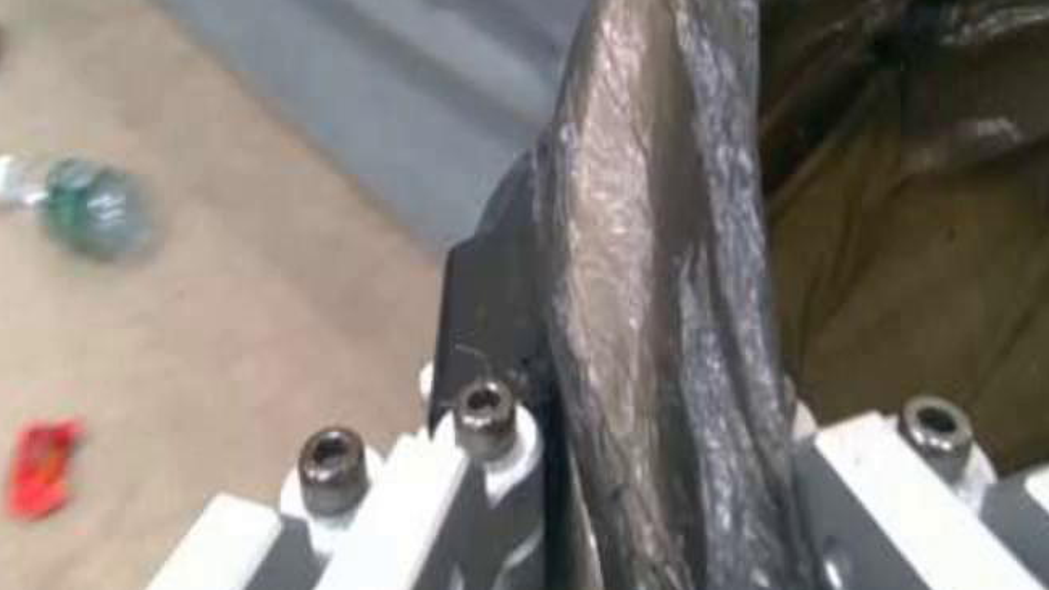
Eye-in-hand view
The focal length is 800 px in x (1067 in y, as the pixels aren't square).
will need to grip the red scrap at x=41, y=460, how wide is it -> about 4.3 cm
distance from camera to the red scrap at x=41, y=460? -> about 57.1 cm
